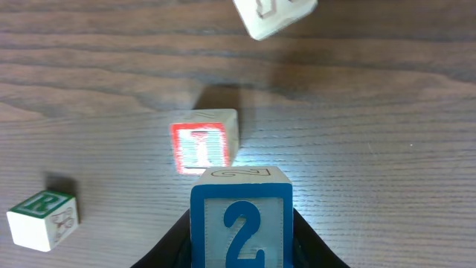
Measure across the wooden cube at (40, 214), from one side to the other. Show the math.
Physical span ≈ 4.1 cm
Opposite edges: (31, 197), (57, 243)
Span in the image = √((57 - 31)² + (243 - 197)²) = 53 px
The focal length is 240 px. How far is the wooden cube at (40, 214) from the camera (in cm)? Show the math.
Depth = focal length × physical span / span in the image = 240 × 4.1 / 53 = 18.6 cm
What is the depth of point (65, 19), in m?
0.149
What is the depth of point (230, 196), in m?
0.075
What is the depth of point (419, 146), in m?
0.136
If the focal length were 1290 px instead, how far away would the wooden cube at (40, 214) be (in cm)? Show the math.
Depth = focal length × physical span / span in the image = 1290 × 4.1 / 53 = 99.8 cm
